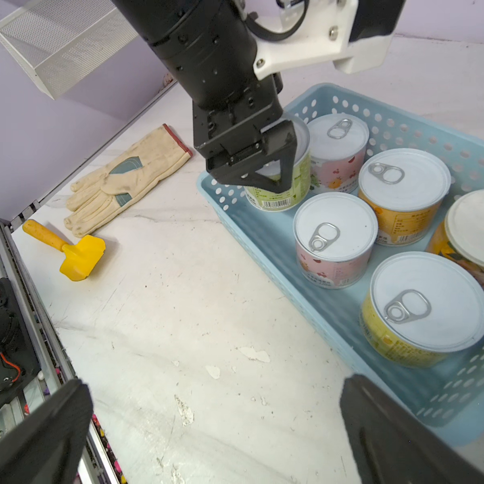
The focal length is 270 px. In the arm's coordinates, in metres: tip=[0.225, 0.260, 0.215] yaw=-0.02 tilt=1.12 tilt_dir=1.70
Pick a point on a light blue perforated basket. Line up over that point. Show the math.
Light blue perforated basket: pixel (459, 402)
Where the gripper would land: (279, 428)
Gap right in the image: about 0.120 m
Gap up in the image: about 0.007 m
Image right, in the arm's axes = (cos(yaw), sin(yaw)) = (cos(-0.02), sin(-0.02)) = (1.000, -0.020)
Image up, in the arm's axes = (-sin(yaw), cos(yaw)) = (0.020, 1.000)
Move = gap right * image right + gap up * image up = 0.120 * (1.000, -0.020) + 0.007 * (0.020, 1.000) = (0.120, 0.005) m
New position = tip + move = (0.225, 0.260) + (0.120, 0.005) = (0.345, 0.265) m
Length of the move = sqrt(0.120^2 + 0.005^2) = 0.120 m
Lined up before the move (within 0.02 m)? 0.120 >= 0.02, so no
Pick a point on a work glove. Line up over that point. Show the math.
Work glove: pixel (124, 184)
Where the gripper would land: (279, 428)
Gap right in the image: about -0.218 m
Gap up in the image: about 0.333 m
Image right, in the arm's axes = (cos(yaw), sin(yaw)) = (cos(-0.02), sin(-0.02)) = (1.000, -0.020)
Image up, in the arm's axes = (-sin(yaw), cos(yaw)) = (0.020, 1.000)
Move = gap right * image right + gap up * image up = -0.218 * (1.000, -0.020) + 0.333 * (0.020, 1.000) = (-0.211, 0.337) m
New position = tip + move = (0.225, 0.260) + (-0.211, 0.337) = (0.014, 0.597) m
Length of the move = sqrt((-0.211)^2 + 0.337^2) = 0.398 m
Lined up before the move (within 0.02 m)? 0.398 >= 0.02, so no
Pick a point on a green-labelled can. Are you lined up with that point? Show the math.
Green-labelled can: pixel (301, 184)
Where the gripper would land: (279, 428)
Gap right in the image: about 0.058 m
Gap up in the image: about 0.192 m
Image right, in the arm's axes = (cos(yaw), sin(yaw)) = (cos(-0.02), sin(-0.02)) = (1.000, -0.020)
Image up, in the arm's axes = (-sin(yaw), cos(yaw)) = (0.020, 1.000)
Move = gap right * image right + gap up * image up = 0.058 * (1.000, -0.020) + 0.192 * (0.020, 1.000) = (0.062, 0.191) m
New position = tip + move = (0.225, 0.260) + (0.062, 0.191) = (0.287, 0.451) m
Length of the move = sqrt(0.062^2 + 0.191^2) = 0.201 m
Lined up (within 0.02 m)? 0.201 >= 0.02, so no
